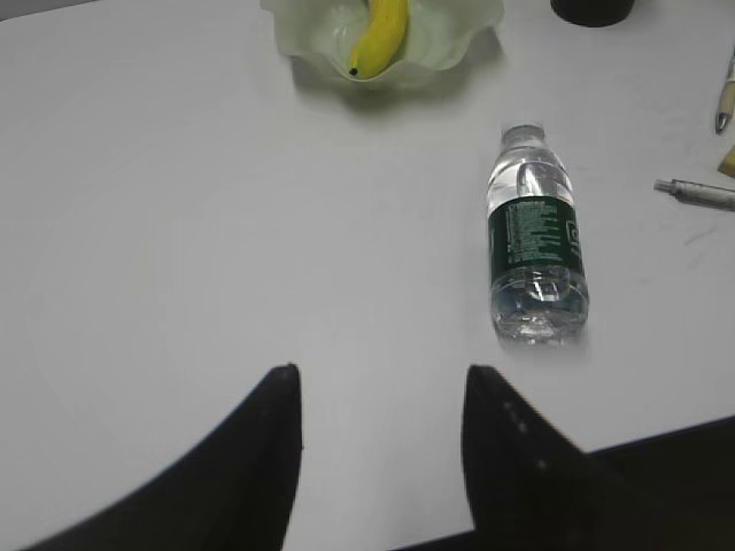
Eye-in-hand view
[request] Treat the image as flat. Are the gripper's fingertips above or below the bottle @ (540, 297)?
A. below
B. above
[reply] A. below
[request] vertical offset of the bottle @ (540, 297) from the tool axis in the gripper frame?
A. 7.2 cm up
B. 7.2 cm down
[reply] B. 7.2 cm down
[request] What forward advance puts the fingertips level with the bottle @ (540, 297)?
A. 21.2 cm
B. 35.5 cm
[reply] A. 21.2 cm
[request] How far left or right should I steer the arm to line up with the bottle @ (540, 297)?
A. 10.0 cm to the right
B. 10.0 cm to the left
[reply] A. 10.0 cm to the right
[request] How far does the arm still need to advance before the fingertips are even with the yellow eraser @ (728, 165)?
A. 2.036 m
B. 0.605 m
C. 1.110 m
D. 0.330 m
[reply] D. 0.330 m
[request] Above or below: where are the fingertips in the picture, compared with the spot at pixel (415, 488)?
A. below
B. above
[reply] B. above
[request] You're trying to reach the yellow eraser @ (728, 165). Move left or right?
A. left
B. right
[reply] B. right
